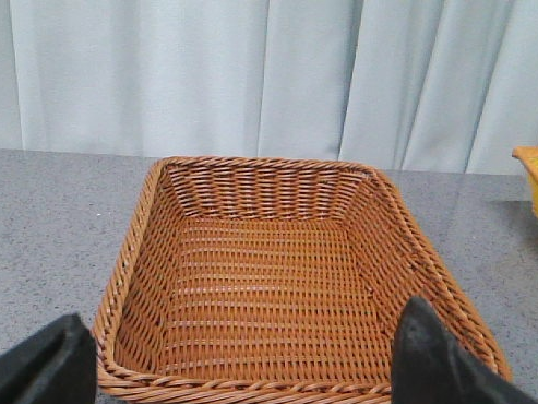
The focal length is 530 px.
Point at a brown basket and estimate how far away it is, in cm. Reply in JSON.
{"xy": [266, 275], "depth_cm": 47.9}
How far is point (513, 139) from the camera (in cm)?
75.4
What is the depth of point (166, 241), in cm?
47.9
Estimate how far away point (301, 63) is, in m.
0.681
